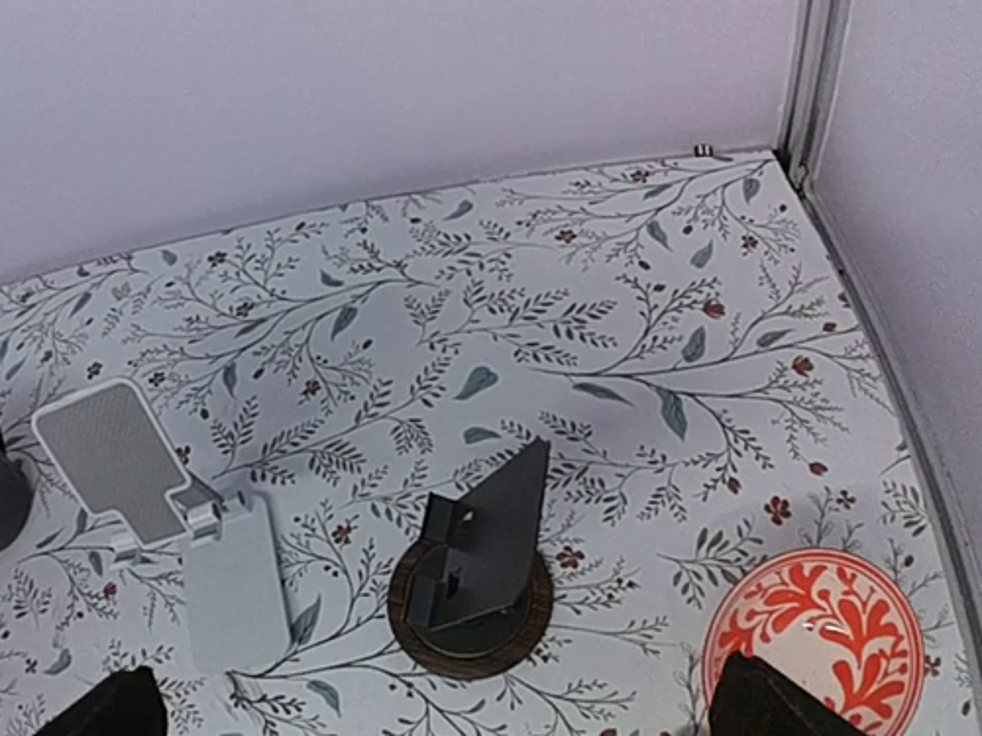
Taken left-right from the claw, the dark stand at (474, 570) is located 2 cm right.
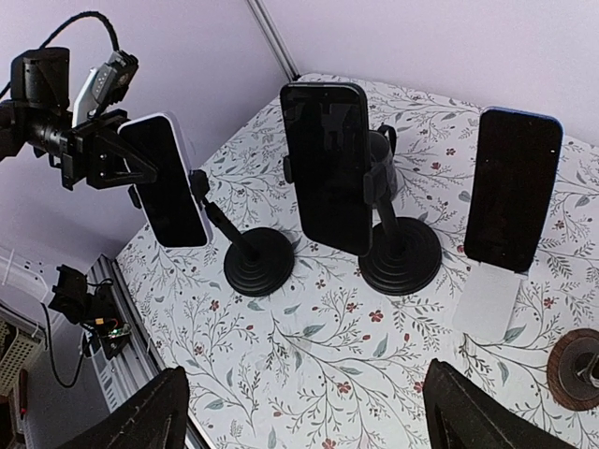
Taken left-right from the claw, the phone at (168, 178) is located 13 cm left.
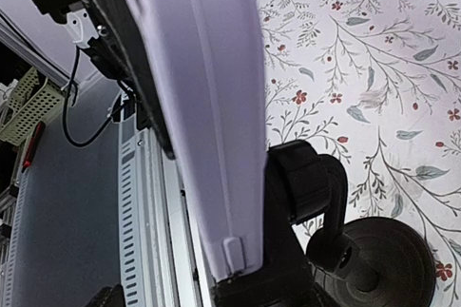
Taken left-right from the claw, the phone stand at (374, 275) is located 13 cm right.
